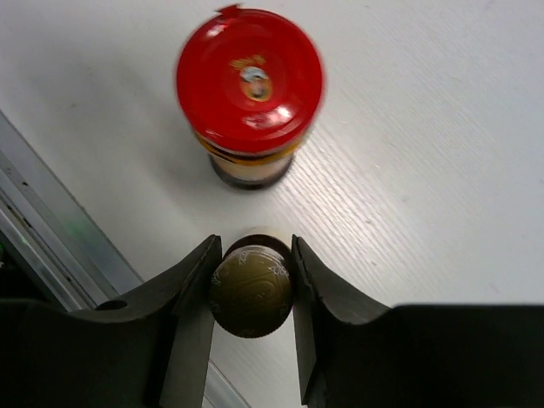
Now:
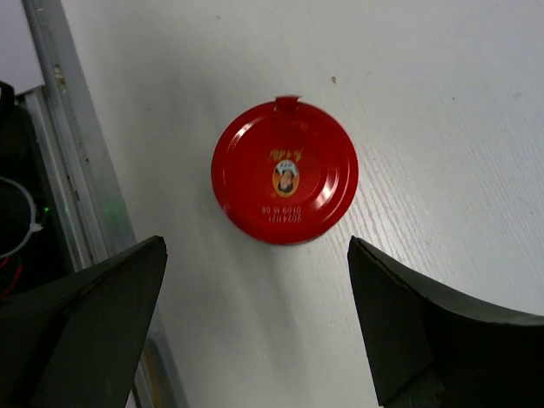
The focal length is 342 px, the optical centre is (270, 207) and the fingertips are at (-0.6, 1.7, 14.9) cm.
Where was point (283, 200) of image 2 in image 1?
[262, 106]
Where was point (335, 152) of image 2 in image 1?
[295, 48]
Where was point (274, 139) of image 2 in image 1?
[231, 49]
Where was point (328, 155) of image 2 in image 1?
[289, 52]
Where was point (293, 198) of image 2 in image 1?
[271, 102]
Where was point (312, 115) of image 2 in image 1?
[259, 17]
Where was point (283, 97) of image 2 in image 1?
[224, 7]
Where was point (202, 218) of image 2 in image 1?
[169, 191]
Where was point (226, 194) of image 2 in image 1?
[205, 122]
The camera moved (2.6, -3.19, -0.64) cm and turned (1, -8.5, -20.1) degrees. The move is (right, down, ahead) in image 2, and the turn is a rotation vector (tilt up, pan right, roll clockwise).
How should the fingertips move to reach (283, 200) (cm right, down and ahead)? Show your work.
Match in image 1: (262, 106)
Lens distortion: small
Without the rotation = (262, 106) rotated by (-1, 8.5, 20.1) degrees = (347, 123)
Disparity in y = 123 − 200 = -77 px
Pixels from centre = 123 − 207 = -84 px
Depth = (focal length × move down − pixels from centre × move ahead) ÷ disparity = (342 × (-3.19) − (-84) × (-0.64)) ÷ (-77) = (-1090.98 − 53.76) ÷ (-77) = -1144.74 ÷ (-77) = 14.9 cm
Right of the camera = (x − centre x) × depth ÷ focal length = (283 − 270) × 14.9 ÷ 342 = 0.6 cm
Down from the camera = (y − centre y) × depth ÷ focal length = (200 − 207) × 14.9 ÷ 342 = -0.3 cm
Offset = (right, down, depth) − fingertips = (0.6, -0.3, 14.9) − (-0.6, 1.7, 14.9) = (1.2, -2.0, 0.0) cm
If I closed now, would that point be between the fingertips? maybe
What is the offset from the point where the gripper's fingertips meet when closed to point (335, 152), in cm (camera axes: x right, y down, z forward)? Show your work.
Match in image 1: (295, 48)
Lens distortion: small
Without the rotation = (295, 48) rotated by (-1, 8.5, 20.1) degrees = (400, 77)
Disparity in y = 77 − 152 = -75 px
Pixels from centre = 77 − 207 = -130 px
Depth = (focal length × move down − pixels from centre × move ahead) ÷ disparity = (342 × (-3.19) − (-130) × (-0.64)) ÷ (-75) = (-1090.98 − 83.2) ÷ (-75) = -1174.18 ÷ (-75) = 15.7 cm
Right of the camera = (x − centre x) × depth ÷ focal length = (335 − 270) × 15.7 ÷ 342 = 3.0 cm
Down from the camera = (y − centre y) × depth ÷ focal length = (152 − 207) × 15.7 ÷ 342 = -2.5 cm
Offset = (right, down, depth) − fingertips = (3.0, -2.5, 15.7) − (-0.6, 1.7, 14.9) = (3.6, -4.2, 0.8) cm
If I closed now, would that point be between the fingertips? no
